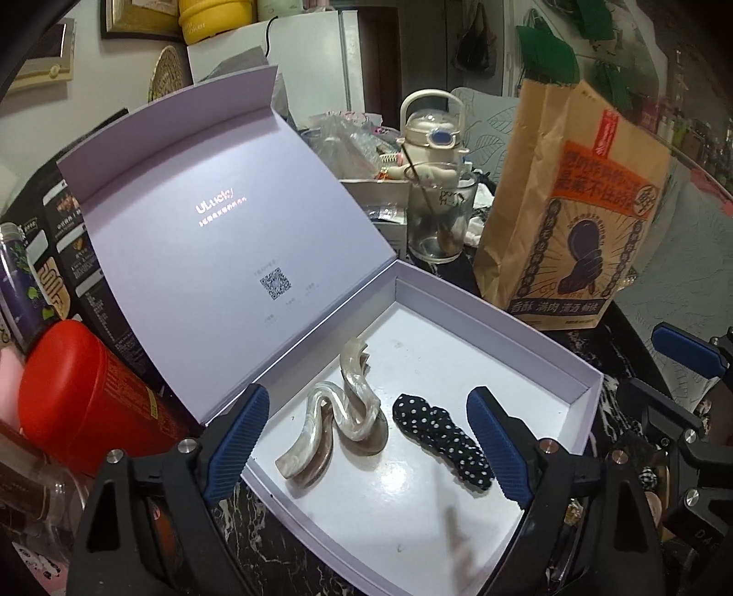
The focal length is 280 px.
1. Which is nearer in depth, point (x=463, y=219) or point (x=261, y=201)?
Point (x=261, y=201)
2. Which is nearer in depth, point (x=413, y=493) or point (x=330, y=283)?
Point (x=413, y=493)
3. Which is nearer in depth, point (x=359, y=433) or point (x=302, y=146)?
Point (x=359, y=433)
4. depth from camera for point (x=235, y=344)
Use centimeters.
18.6 cm
